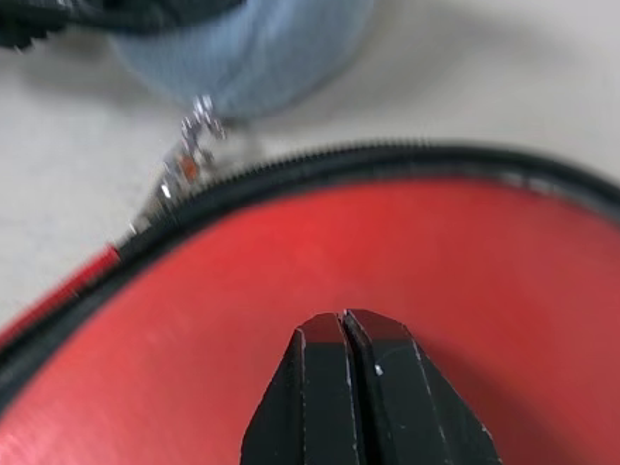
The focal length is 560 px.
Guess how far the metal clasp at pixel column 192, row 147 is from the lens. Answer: 16.7 cm.
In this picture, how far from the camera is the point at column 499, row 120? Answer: 16.6 cm.
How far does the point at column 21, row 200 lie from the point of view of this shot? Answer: 17.7 cm.
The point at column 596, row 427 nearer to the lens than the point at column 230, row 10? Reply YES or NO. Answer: YES.
